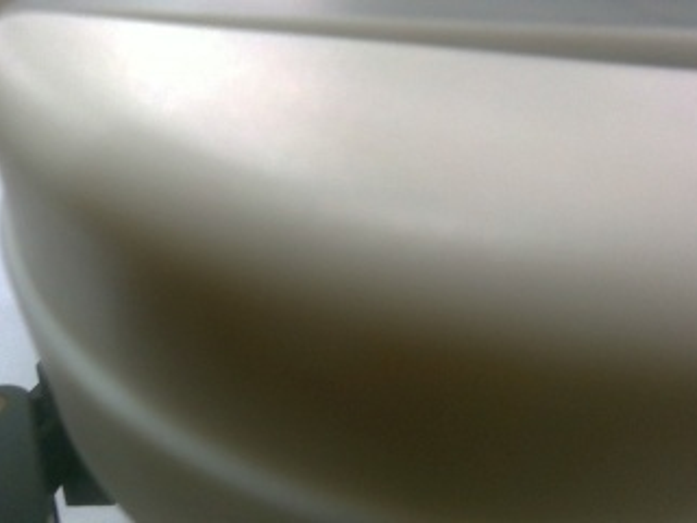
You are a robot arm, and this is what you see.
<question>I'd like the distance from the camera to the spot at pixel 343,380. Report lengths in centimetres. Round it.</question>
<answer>It's 6 cm away.</answer>
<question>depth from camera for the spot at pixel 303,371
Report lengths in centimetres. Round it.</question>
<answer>The depth is 6 cm.</answer>
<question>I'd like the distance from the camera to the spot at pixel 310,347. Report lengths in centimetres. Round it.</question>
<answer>Roughly 6 cm from the viewpoint.</answer>
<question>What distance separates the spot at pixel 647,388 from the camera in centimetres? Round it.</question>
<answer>Looks like 6 cm.</answer>
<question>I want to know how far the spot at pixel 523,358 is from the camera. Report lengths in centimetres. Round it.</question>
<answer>About 6 cm.</answer>
